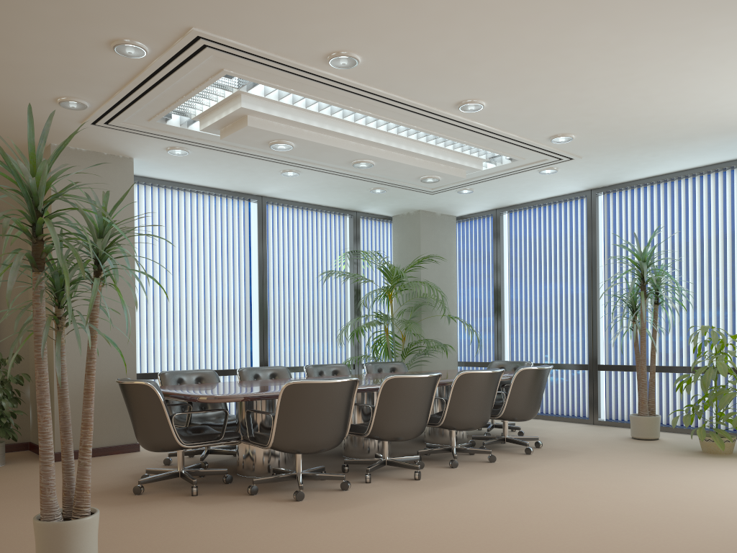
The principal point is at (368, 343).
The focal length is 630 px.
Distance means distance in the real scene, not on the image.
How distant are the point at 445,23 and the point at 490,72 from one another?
823 mm

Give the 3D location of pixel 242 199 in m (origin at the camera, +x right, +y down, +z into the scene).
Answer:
(-1.63, -1.88, 8.23)

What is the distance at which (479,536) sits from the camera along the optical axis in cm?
362

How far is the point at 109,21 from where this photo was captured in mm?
3788

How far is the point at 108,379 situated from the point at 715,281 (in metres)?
6.66

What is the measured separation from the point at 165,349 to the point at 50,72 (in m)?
3.69

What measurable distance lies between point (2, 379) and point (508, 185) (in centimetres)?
596

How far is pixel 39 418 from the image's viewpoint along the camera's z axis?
2.57 m

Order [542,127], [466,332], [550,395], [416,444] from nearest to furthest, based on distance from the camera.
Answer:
[542,127] < [416,444] < [550,395] < [466,332]

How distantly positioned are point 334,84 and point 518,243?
16.7 ft

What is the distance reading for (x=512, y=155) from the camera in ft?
21.8

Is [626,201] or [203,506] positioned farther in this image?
[626,201]

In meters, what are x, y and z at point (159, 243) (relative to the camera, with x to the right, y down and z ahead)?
(-2.50, -1.21, 7.58)

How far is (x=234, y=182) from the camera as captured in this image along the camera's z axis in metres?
7.62

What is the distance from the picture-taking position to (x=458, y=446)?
588cm

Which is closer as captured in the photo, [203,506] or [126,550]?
[126,550]

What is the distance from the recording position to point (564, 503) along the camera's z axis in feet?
14.1

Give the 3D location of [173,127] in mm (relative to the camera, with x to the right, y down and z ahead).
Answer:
(-1729, -1919, 5635)

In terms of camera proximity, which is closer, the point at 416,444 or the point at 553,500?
the point at 553,500

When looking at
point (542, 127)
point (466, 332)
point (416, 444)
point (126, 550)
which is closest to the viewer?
point (126, 550)

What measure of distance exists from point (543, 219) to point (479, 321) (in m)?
1.82

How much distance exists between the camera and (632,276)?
26.1 ft

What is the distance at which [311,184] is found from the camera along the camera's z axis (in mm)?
7775
